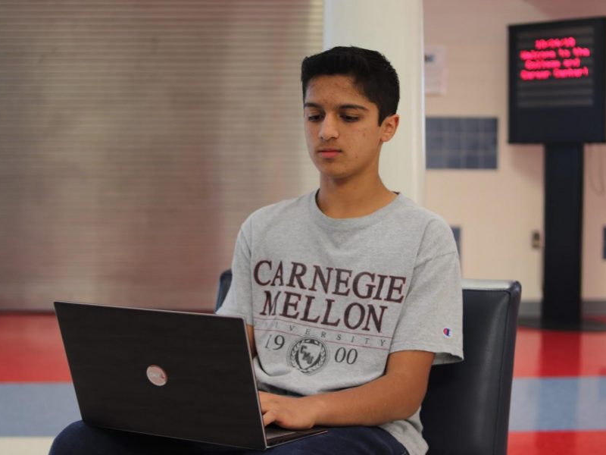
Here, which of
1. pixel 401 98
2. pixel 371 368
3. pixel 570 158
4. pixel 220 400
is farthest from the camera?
pixel 570 158

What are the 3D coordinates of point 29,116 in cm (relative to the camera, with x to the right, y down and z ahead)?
(-199, -81, 628)

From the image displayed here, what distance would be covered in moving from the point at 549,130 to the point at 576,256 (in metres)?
0.86

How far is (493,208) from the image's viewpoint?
242 inches

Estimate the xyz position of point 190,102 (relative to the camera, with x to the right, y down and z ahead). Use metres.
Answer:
(-0.82, -0.91, 6.27)

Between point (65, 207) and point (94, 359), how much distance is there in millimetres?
5183

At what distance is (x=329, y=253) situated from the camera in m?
1.55

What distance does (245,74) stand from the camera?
6286 millimetres

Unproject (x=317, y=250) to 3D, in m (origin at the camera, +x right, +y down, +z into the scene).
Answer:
(0.03, 0.04, 1.58)

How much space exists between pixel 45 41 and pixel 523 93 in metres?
3.41

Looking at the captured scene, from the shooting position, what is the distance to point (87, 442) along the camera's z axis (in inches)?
54.0

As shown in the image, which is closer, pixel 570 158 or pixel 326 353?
pixel 326 353

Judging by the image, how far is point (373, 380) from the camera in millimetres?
1445

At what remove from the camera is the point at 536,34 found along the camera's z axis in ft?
18.7

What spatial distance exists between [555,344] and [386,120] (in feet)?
12.6

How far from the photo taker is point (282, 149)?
633 centimetres

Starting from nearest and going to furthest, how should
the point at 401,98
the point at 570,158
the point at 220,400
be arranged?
the point at 220,400
the point at 401,98
the point at 570,158

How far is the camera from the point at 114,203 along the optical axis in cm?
630

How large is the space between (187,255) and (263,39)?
168cm

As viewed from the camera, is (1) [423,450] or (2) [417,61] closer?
(1) [423,450]

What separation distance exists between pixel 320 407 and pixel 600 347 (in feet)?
13.3

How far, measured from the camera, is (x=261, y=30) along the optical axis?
6.28 meters

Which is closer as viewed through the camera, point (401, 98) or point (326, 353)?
point (326, 353)
